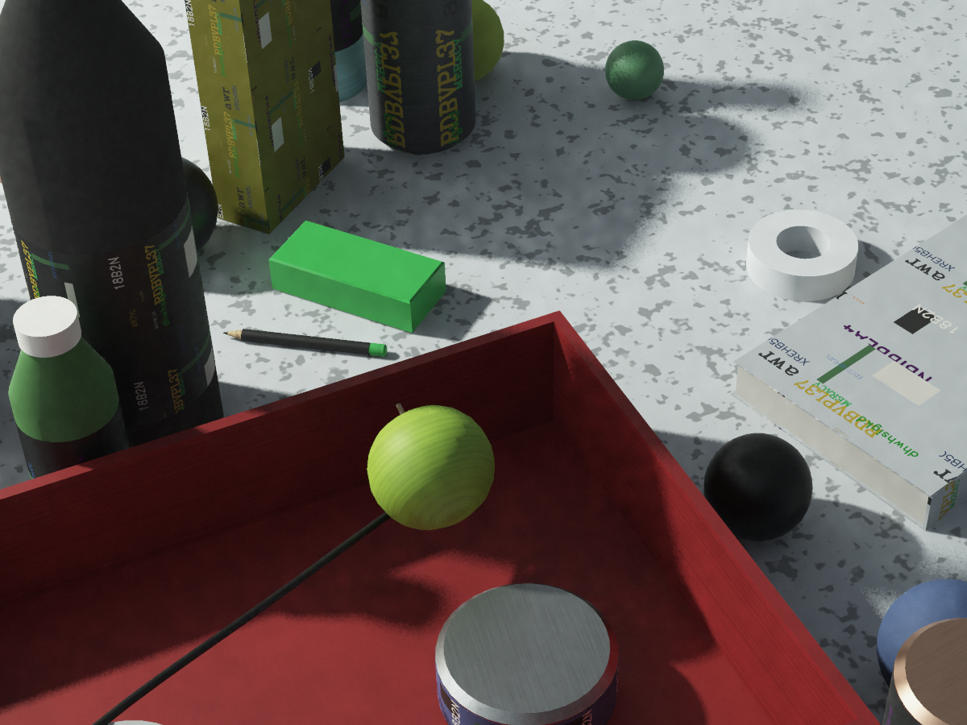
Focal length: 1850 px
Q: Straight-line distance, the block at column 358, row 275 to the pen at column 309, row 341? Measure in cm. Just the number.
A: 5.0
Q: Estimate depth: the pen at column 309, row 341. Measure in cm. Just the number.
A: 106.9
Q: Say the depth of the can at column 527, row 660. Measure in cm. Just the number.
A: 84.9
Q: How long would a straight line from the can at column 527, row 660 to the ball at column 634, row 70 be? Measure in cm. Just the number.
A: 51.0
Q: how far is it pixel column 922, row 588 to pixel column 630, row 591
Measure in cm. Just the number.
A: 14.9
Q: In this picture, how far from the camera is the block at column 358, row 275? Measure in cm. Just the number.
A: 108.5
Q: What's the camera depth reading for the ball at column 634, row 70? Measure in cm. Just the number.
A: 123.0
